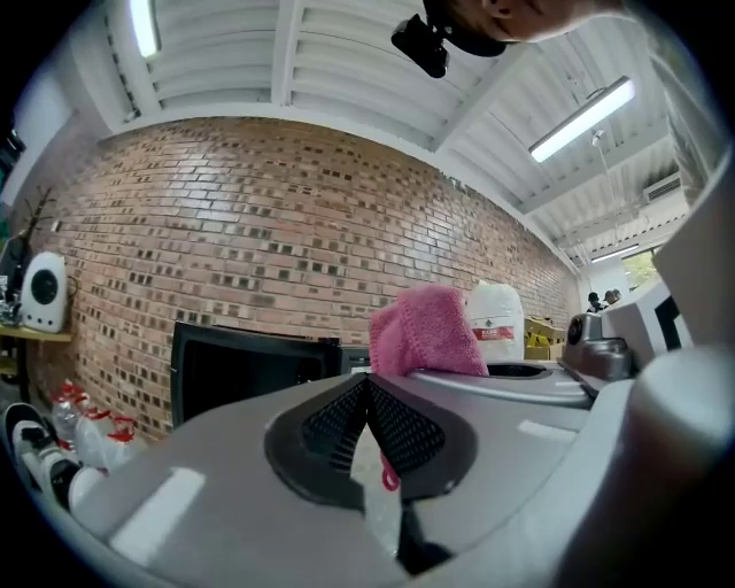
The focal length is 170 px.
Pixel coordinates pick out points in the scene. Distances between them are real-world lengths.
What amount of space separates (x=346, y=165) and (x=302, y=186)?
0.34m

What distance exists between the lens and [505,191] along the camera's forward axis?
68.28 inches

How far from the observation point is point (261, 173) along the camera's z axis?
75.7cm

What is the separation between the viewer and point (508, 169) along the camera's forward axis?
145.4 centimetres

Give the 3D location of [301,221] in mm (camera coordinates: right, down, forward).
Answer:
(-316, -337, 783)

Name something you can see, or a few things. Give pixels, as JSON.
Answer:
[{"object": "fridge", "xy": [248, 369]}, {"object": "pink cloth", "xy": [422, 334]}]

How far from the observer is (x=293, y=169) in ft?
2.71

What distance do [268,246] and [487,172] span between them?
7.783ft

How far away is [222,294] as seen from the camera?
1.979ft

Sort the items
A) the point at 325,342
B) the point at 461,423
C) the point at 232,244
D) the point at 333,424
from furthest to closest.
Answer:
the point at 232,244 > the point at 325,342 > the point at 333,424 > the point at 461,423

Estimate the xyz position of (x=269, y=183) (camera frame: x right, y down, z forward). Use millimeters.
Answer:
(-513, -566, 762)

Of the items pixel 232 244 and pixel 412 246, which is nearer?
pixel 232 244

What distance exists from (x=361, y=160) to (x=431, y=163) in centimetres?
70.2

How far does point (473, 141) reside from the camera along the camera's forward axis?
1.26m

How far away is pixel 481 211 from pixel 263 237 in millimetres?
1750

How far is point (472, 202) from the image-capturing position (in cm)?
134.4

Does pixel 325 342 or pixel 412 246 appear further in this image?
pixel 412 246

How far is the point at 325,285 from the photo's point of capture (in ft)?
2.49
